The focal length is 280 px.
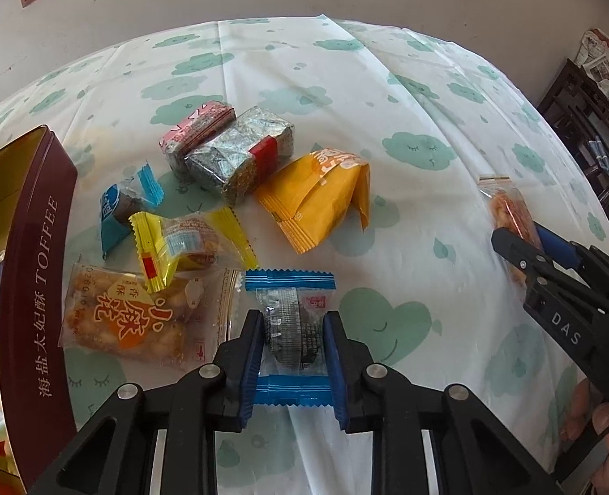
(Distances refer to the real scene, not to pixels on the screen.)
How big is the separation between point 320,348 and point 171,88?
25.9cm

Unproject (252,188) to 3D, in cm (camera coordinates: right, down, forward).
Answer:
(-3.0, -3.4, 15.4)

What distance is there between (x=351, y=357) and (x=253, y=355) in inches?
1.29

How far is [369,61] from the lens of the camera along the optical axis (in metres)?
0.270

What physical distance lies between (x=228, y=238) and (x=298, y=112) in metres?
0.127

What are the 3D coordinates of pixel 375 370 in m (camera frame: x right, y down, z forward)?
(0.022, 0.037, 0.075)

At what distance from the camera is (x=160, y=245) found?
0.106 meters

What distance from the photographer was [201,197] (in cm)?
15.6

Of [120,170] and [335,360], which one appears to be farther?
[120,170]

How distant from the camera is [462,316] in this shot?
140 mm

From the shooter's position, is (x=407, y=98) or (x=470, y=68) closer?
(x=407, y=98)

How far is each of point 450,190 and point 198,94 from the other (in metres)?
0.227

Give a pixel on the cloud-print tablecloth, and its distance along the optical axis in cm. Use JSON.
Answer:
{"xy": [408, 92], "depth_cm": 24.1}

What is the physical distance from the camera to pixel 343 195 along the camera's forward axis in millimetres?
124

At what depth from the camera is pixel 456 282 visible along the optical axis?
5.91 inches

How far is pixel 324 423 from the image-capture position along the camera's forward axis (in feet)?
0.357

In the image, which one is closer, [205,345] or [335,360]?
[335,360]

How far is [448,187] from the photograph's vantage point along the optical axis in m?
0.186

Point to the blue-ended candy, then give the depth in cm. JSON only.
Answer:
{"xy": [292, 330], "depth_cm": 10.9}

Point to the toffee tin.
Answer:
(45, 267)
